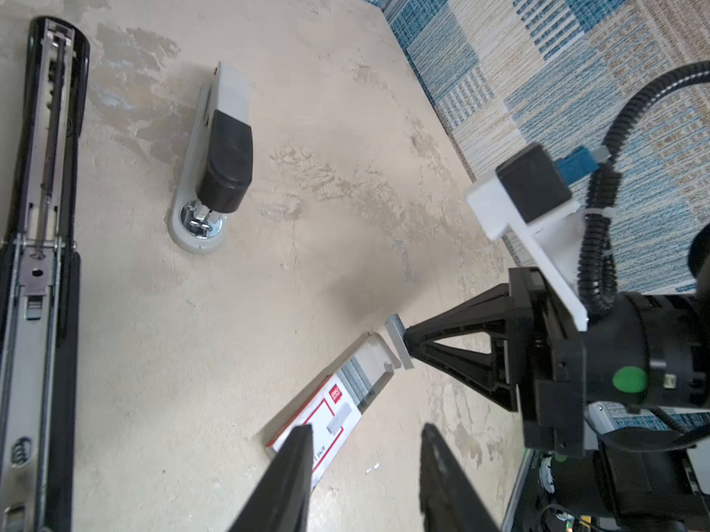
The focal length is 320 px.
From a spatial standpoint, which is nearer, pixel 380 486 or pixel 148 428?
pixel 148 428

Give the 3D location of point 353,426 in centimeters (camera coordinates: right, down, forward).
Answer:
(-0.1, 11.4, 24.9)

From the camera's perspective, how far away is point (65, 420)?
0.527 feet

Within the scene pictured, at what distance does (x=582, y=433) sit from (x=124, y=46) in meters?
0.390

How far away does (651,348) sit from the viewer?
0.518ft

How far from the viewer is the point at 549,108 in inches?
21.75

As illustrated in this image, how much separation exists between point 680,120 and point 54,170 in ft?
2.331

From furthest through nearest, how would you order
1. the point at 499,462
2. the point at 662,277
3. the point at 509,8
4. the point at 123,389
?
the point at 509,8
the point at 662,277
the point at 499,462
the point at 123,389

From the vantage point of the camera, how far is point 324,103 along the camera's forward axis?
39.5 cm

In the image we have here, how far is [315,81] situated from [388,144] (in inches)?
4.95

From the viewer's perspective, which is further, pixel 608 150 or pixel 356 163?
pixel 356 163

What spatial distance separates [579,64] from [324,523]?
2.215ft

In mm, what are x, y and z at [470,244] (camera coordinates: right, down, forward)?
(183, -33, 510)

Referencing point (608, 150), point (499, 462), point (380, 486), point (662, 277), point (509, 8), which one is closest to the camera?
point (608, 150)

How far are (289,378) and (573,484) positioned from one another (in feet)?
1.135

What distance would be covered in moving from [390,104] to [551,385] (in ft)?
1.529

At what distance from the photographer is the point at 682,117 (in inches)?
17.74

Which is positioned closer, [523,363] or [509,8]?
[523,363]

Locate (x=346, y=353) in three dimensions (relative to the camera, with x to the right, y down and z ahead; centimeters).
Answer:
(-0.7, 7.1, 28.4)

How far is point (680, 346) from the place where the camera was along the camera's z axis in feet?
0.509

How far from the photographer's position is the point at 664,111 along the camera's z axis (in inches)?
18.12

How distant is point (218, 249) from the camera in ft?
0.803

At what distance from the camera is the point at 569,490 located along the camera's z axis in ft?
1.178
